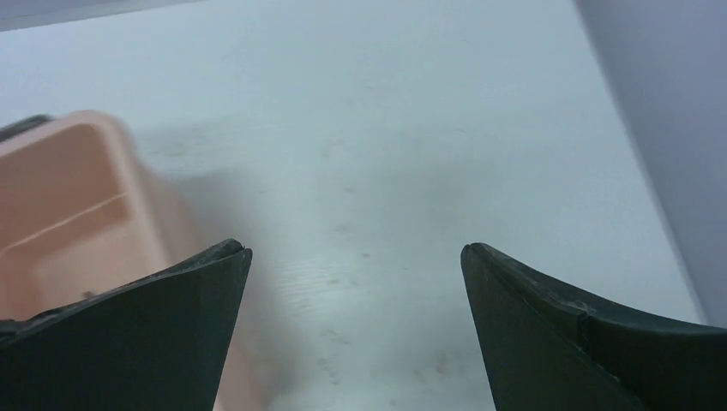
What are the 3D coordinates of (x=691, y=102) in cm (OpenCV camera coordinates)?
(33.1, -10.3, 36.8)

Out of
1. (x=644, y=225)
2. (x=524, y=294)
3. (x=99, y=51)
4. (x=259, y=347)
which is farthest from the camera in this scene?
(x=99, y=51)

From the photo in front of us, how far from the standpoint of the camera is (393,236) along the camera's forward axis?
38.9 centimetres

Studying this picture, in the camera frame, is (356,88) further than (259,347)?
Yes

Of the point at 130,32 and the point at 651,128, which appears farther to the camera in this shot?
the point at 130,32

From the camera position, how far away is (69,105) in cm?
44.1

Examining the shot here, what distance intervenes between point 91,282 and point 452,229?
0.371 metres

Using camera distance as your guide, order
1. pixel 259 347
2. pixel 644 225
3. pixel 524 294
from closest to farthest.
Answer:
pixel 524 294, pixel 259 347, pixel 644 225

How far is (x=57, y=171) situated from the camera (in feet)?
1.007

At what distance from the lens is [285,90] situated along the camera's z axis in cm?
44.1

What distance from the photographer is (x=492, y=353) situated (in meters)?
0.118

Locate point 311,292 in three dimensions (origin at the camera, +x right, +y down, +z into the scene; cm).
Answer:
(-4.9, 8.8, 37.4)

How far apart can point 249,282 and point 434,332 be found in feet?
0.625

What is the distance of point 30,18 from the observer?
482mm

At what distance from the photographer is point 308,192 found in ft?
1.326

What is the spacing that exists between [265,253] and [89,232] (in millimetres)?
181

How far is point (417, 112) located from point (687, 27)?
27.3 centimetres

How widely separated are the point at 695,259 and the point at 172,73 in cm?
62.1

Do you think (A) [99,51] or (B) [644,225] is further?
(A) [99,51]

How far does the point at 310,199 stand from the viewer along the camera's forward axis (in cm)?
40.2

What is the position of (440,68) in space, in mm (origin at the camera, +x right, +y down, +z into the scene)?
(95, -164, 445)

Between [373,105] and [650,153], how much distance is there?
323 millimetres

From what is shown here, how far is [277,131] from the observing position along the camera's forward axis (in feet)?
1.397
